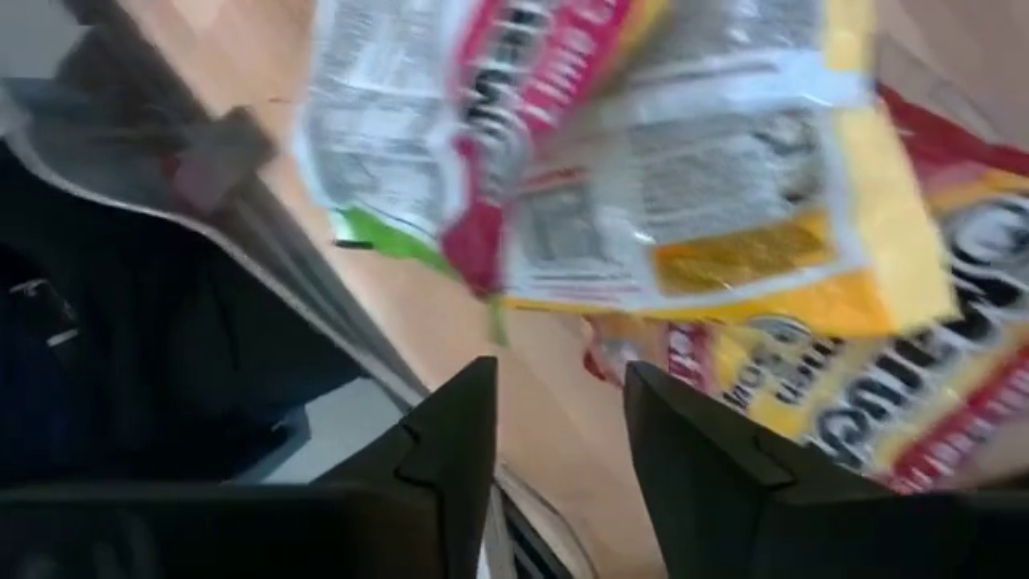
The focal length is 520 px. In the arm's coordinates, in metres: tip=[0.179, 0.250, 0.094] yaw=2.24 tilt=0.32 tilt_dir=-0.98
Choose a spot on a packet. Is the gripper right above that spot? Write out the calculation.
Packet: pixel (894, 401)
Where the gripper would land: (596, 316)
Offset right in the image ≈ 0.070 m
Offset up in the image ≈ -0.007 m
Image right, in the arm's axes = (cos(yaw), sin(yaw)) = (cos(2.24), sin(2.24)) = (-0.620, 0.784)
Image up, in the arm's axes = (-sin(yaw), cos(yaw)) = (-0.784, -0.620)
Move = offset right × image right + offset up × image up = 0.070 × (-0.620, 0.784) + (-0.007) × (-0.784, -0.620) = (-0.038, 0.059) m
New position = tip + move = (0.179, 0.250) + (-0.038, 0.059) = (0.141, 0.309) m
Distance to move = √((-0.038)² + 0.059²) = 0.070 m
Lined up (within 0.02 m)? 0.070 ≥ 0.02, so no
